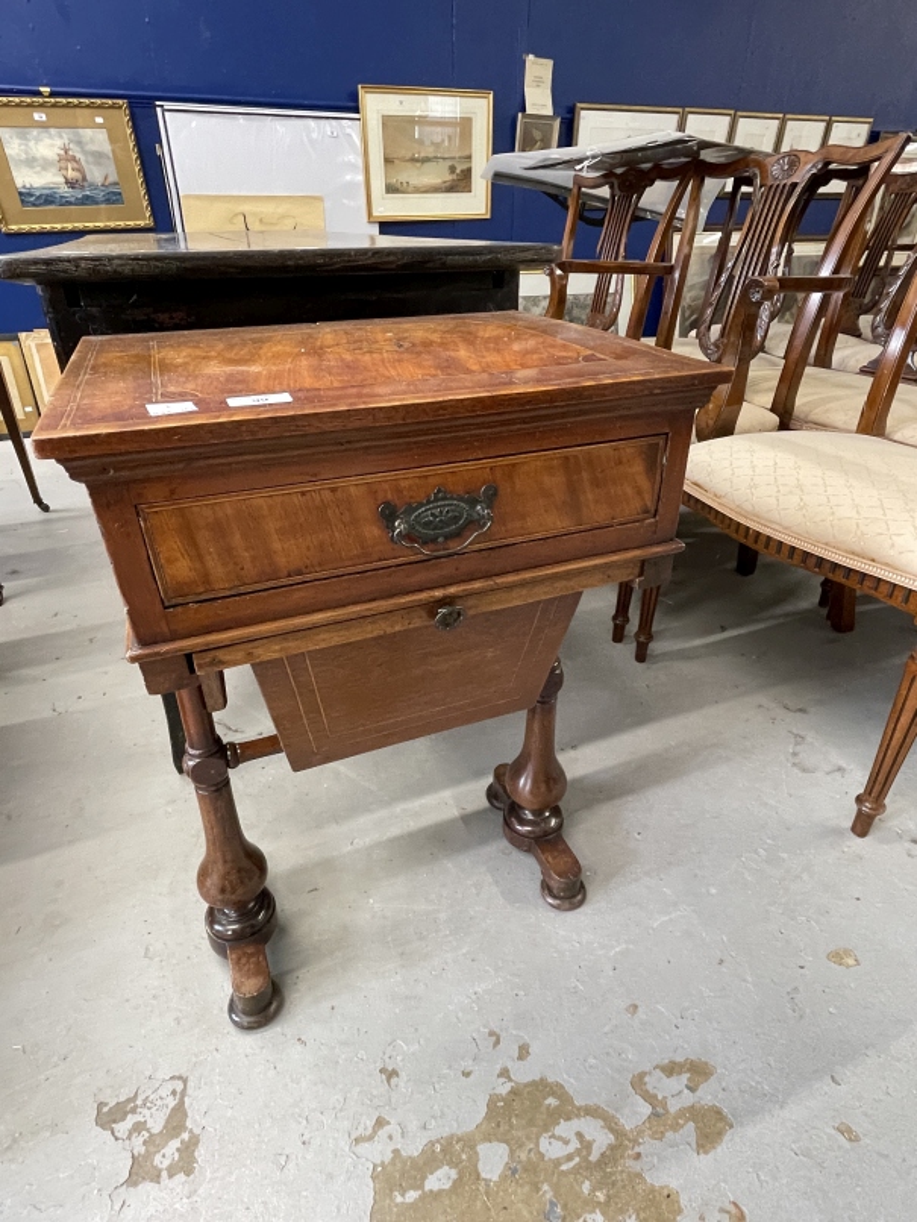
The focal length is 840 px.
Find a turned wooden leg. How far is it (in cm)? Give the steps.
Location: (229, 872)
Edge pixels: (193, 687), (259, 1024)
Size in pixels = sqrt((259 - 193)^2 + (1024 - 687)^2) = 343 px
True size ≈ 40.0 cm
Distance = focal length * true size / size in pixels = 840 * 40.0 / 343 = 98.0 cm
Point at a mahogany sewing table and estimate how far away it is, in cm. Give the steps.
Location: (373, 543)
Edge pixels: (131, 658), (725, 373)
Size in pixels = sqrt((725 - 131)^2 + (658 - 373)^2) = 659 px
True size ≈ 58.1 cm
Distance = focal length * true size / size in pixels = 840 * 58.1 / 659 = 74.1 cm
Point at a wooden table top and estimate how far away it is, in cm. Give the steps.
Location: (341, 378)
Edge pixels: (50, 402), (729, 372)
Size in pixels = sqrt((729 - 50)^2 + (402 - 372)^2) = 680 px
True size ≈ 58.4 cm
Distance = focal length * true size / size in pixels = 840 * 58.4 / 680 = 72.1 cm
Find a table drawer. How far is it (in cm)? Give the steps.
Location: (366, 538)
Edge pixels: (152, 557), (661, 475)
Size in pixels = sqrt((661 - 152)^2 + (557 - 475)^2) = 516 px
True size ≈ 43.4 cm
Distance = focal length * true size / size in pixels = 840 * 43.4 / 516 = 70.7 cm
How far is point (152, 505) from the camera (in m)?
0.641
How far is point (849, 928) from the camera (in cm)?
109.6
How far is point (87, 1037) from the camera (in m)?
0.972
